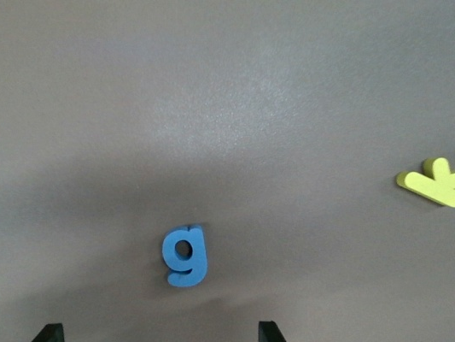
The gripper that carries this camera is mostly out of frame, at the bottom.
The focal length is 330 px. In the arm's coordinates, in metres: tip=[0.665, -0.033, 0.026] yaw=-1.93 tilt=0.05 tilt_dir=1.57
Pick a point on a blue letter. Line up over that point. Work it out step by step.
Blue letter: at (188, 273)
Going straight down, the gripper lands at: (166, 303)
Error right in the picture ≈ 0.013 m
Error up in the picture ≈ 0.020 m
Picture right, in the arm's axes = (cos(yaw), sin(yaw)) = (cos(-1.93), sin(-1.93)) = (-0.352, -0.936)
Picture up, in the arm's axes = (-sin(yaw), cos(yaw)) = (0.936, -0.352)
Move = error right × picture right + error up × picture up = 0.013 × (-0.352, -0.936) + 0.020 × (0.936, -0.352) = (0.014, -0.019) m
Goal = tip + move = (0.665, -0.033) + (0.014, -0.019) = (0.679, -0.052) m
Length of the move = √(0.014² + (-0.019)²) = 0.024 m
Lined up already (within 0.02 m)? 0.024 ≥ 0.02, so no
